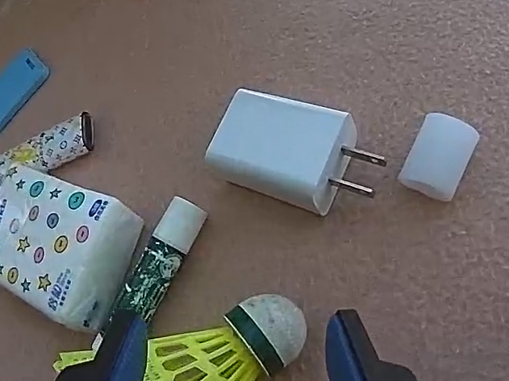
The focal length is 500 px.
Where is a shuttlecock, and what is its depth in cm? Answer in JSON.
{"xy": [198, 379], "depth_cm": 14.7}
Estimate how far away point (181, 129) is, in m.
0.225
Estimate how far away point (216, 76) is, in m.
0.228
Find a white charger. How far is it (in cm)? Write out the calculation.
Position in the image: (287, 150)
Edge pixels: (281, 200), (315, 105)
Span in pixels = √((315 − 281)² + (200 − 105)²) = 101 px
True span ≈ 3.7 cm
Depth = focal length × true span ÷ span in pixels = 500 × 3.7 ÷ 101 = 18.3 cm
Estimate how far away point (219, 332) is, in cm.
16.0
